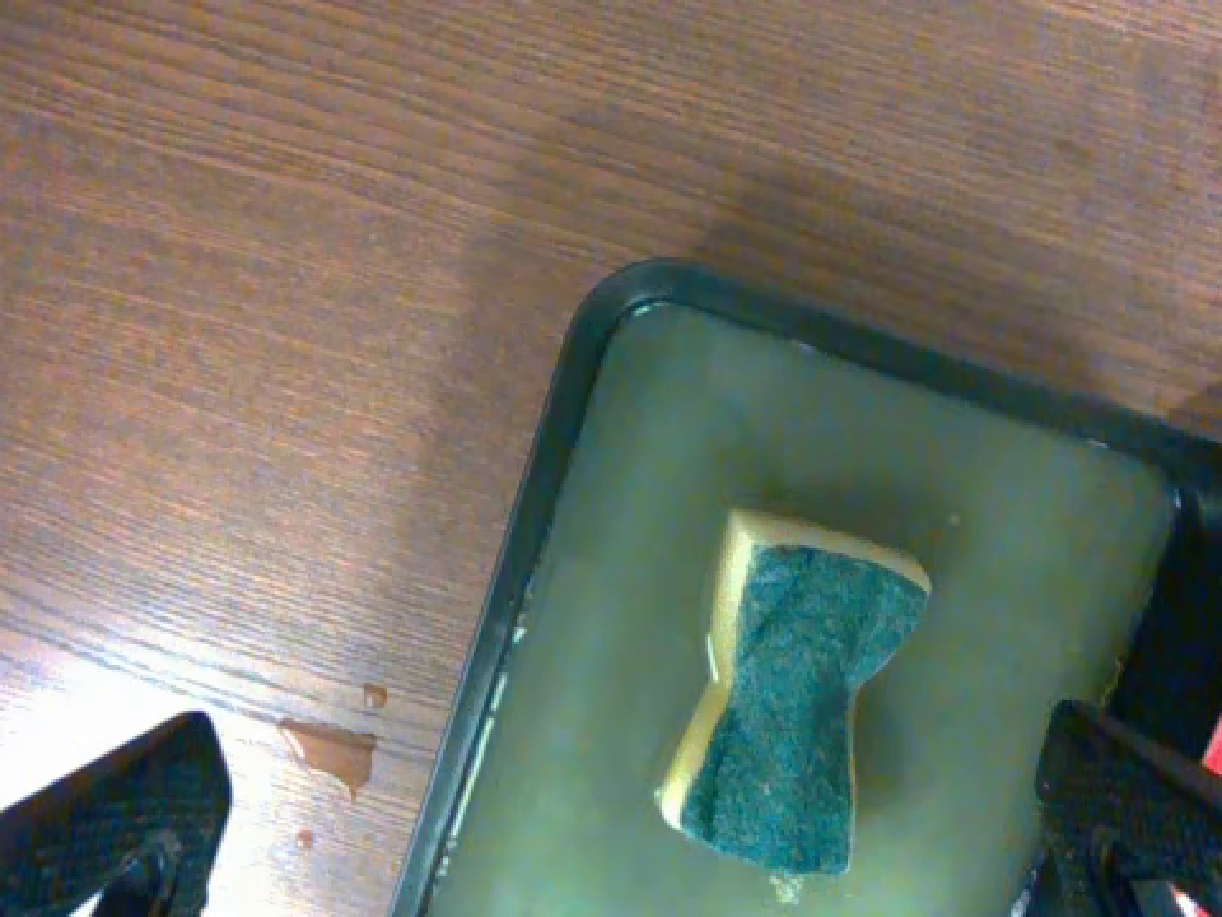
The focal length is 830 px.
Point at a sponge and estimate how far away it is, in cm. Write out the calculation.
Pixel: (821, 594)
Edge pixels: (742, 857), (835, 533)
Span in pixels = √((835 − 742)² + (857 − 533)²) = 337 px
Physical span ≈ 9.2 cm
Depth = focal length × physical span ÷ span in pixels = 830 × 9.2 ÷ 337 = 22.7 cm
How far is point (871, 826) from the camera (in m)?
0.25
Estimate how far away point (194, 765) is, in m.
0.09
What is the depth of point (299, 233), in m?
0.24
